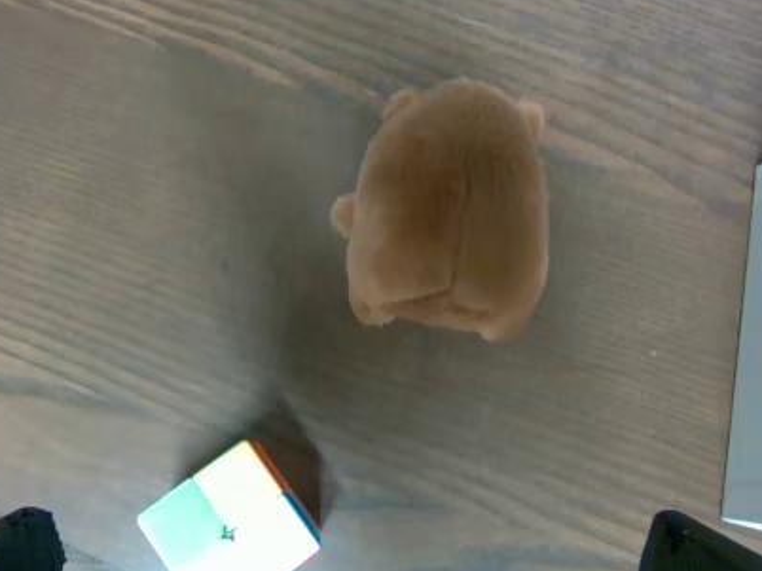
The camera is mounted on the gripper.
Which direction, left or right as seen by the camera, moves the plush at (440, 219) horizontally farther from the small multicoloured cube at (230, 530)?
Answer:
right
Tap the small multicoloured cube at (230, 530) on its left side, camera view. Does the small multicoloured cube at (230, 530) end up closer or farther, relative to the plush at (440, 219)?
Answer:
closer
